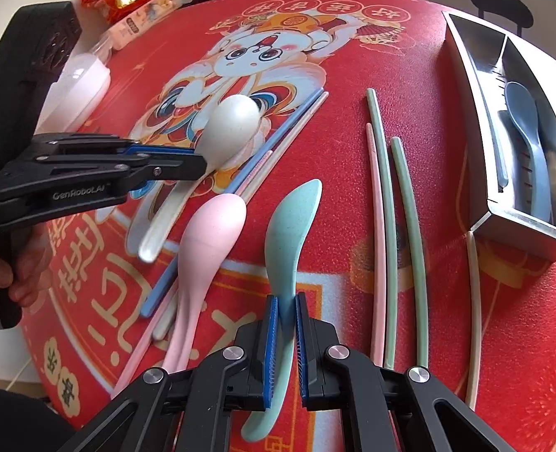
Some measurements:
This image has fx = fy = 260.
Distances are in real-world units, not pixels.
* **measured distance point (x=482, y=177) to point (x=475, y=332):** 3.3 inches
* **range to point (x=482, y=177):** 4.2 inches
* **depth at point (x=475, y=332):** 3.9 inches
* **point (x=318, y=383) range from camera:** 2.6 inches
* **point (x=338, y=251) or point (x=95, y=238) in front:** point (x=338, y=251)
